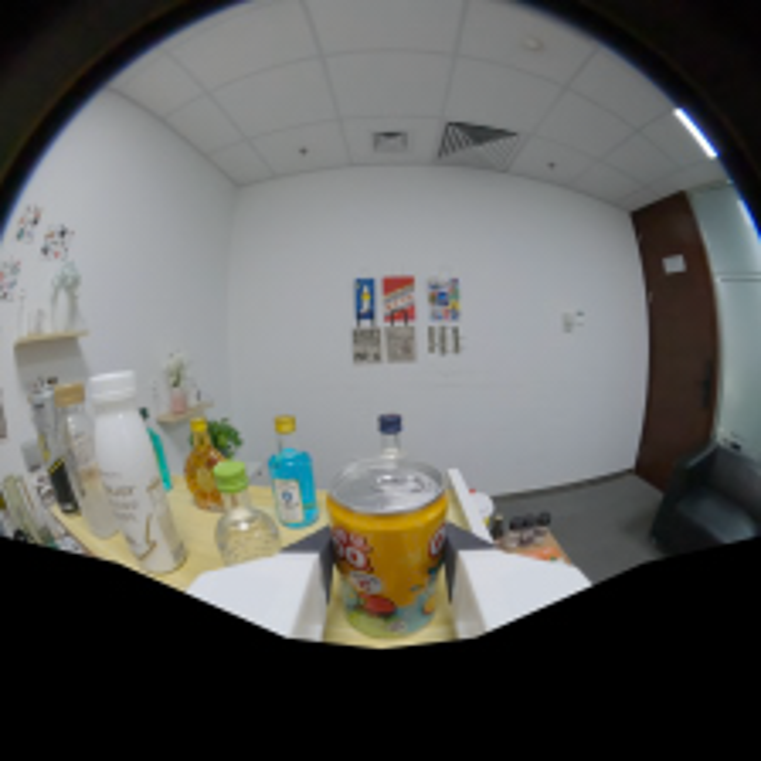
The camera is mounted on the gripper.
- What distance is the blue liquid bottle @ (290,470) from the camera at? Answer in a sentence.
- Measured from the camera, the blue liquid bottle @ (290,470) is 223 mm away.
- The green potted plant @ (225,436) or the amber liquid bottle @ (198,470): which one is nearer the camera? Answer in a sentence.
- Comparing how far the green potted plant @ (225,436) and the amber liquid bottle @ (198,470) are from the camera, the nearer is the amber liquid bottle.
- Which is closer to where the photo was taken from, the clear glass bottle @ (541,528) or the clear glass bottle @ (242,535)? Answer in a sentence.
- Weighing the clear glass bottle @ (541,528) against the clear glass bottle @ (242,535) for camera distance, the nearer is the clear glass bottle @ (242,535).
